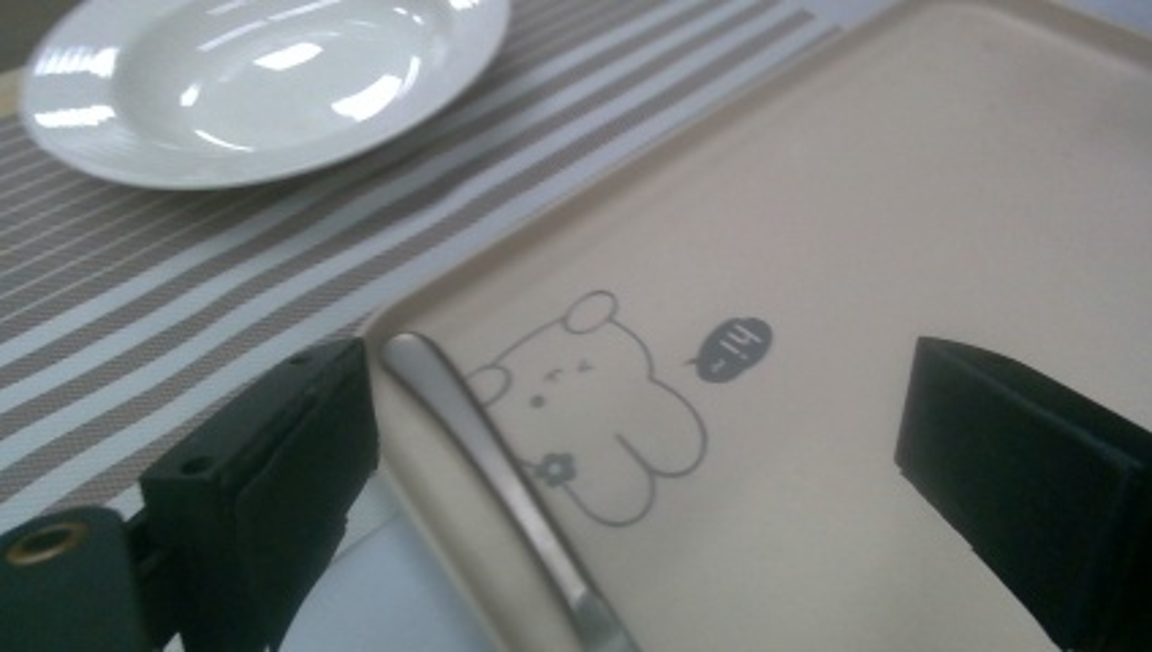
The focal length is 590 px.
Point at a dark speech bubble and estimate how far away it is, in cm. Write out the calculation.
Location: (732, 349)
Endpoints: (713, 330), (749, 366)
Size in the image = sqrt((749 - 713)^2 + (366 - 330)^2) = 51 px
Real size ≈ 1.7 cm
Depth = focal length * real size / size in the image = 590 * 1.7 / 51 = 19.7 cm
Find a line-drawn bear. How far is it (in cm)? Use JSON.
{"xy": [599, 408], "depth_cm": 19.0}
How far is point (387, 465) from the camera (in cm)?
17.4
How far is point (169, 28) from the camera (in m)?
0.290
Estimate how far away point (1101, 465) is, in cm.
6.0
